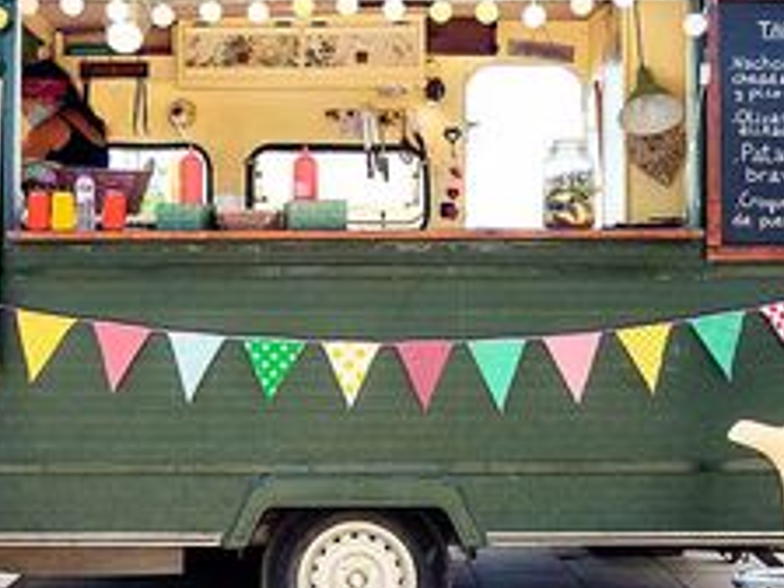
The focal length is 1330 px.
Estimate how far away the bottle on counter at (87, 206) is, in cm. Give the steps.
Edge pixels: (83, 174), (88, 231)
Physical span ≈ 23.3 cm
Span in the image = √((88 − 83)² + (231 − 174)²) = 57 px
Depth = focal length × physical span / span in the image = 1330 × 23.3 / 57 = 543.7 cm
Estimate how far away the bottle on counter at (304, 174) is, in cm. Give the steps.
Edge pixels: (304, 148), (304, 201)
Physical span ≈ 27.9 cm
Span in the image = 201 − 148 = 53 px
Depth = focal length × physical span / span in the image = 1330 × 27.9 / 53 = 700.1 cm
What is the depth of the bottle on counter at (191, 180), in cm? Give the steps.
Edge pixels: (192, 148), (192, 204)
Physical span ≈ 31.6 cm
Span in the image = 204 − 148 = 56 px
Depth = focal length × physical span / span in the image = 1330 × 31.6 / 56 = 750.5 cm
